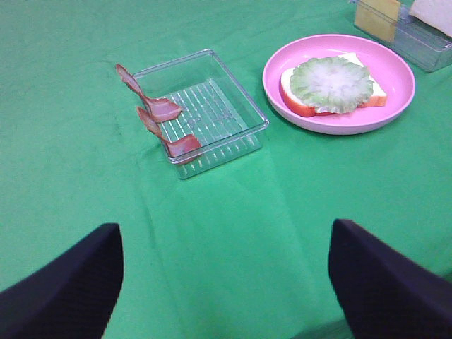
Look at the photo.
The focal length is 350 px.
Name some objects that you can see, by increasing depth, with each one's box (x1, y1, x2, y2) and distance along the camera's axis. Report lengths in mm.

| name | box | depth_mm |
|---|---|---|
| bread slice | [280, 52, 387, 117] | 485 |
| clear plastic container | [133, 49, 268, 179] | 503 |
| pink plate | [263, 34, 415, 135] | 529 |
| clear plastic container | [351, 0, 452, 72] | 537 |

